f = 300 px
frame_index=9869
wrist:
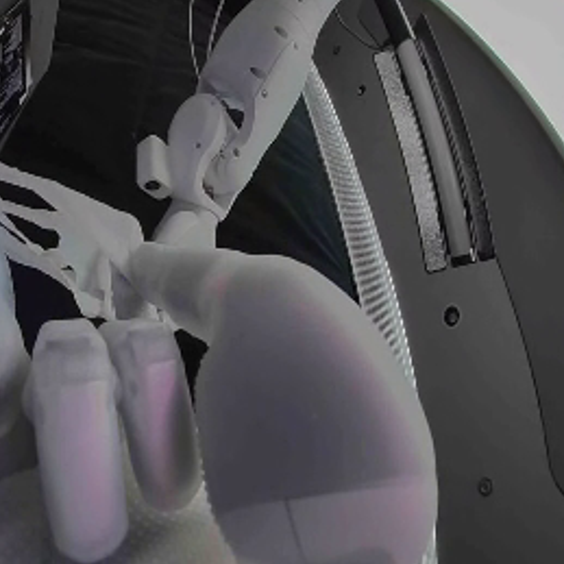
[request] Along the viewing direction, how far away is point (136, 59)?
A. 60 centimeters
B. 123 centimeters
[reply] B. 123 centimeters
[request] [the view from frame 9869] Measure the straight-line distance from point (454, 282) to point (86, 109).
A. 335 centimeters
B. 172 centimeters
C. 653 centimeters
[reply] B. 172 centimeters
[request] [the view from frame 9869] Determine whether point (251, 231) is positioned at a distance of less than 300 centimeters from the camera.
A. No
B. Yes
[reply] B. Yes
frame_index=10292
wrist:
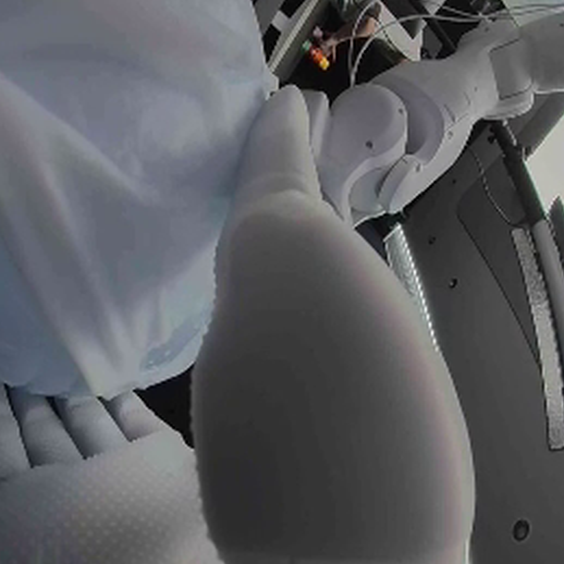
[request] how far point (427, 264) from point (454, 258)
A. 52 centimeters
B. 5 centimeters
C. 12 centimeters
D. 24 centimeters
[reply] D. 24 centimeters
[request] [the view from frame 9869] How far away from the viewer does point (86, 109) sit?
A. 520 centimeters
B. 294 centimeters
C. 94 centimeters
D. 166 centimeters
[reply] C. 94 centimeters
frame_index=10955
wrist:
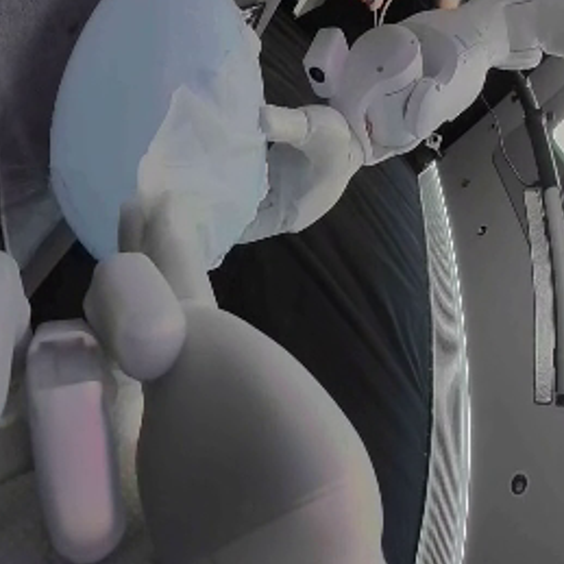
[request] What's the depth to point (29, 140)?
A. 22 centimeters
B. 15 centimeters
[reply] B. 15 centimeters
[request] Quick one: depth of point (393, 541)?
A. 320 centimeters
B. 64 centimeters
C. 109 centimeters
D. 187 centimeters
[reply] C. 109 centimeters
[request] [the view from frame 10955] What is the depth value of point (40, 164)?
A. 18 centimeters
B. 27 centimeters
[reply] A. 18 centimeters
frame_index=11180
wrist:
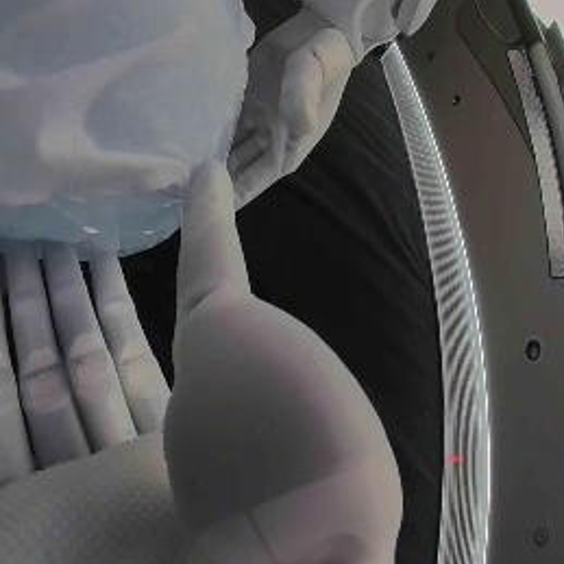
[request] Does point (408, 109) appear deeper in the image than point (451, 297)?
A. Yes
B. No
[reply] A. Yes
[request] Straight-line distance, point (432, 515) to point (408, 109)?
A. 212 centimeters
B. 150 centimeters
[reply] A. 212 centimeters
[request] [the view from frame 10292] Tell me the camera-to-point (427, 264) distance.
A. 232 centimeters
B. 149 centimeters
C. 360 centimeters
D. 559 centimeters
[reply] A. 232 centimeters
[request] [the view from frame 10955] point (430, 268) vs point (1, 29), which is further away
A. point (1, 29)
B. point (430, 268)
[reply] B. point (430, 268)
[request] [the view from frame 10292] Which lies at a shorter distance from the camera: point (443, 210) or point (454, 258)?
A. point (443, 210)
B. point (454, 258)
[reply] B. point (454, 258)
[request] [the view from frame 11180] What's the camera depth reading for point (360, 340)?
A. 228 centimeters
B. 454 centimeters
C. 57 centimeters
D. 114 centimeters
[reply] D. 114 centimeters
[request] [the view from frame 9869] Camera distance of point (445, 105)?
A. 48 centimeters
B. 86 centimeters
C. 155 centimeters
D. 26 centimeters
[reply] A. 48 centimeters
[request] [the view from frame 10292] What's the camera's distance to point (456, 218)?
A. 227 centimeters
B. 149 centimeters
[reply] A. 227 centimeters
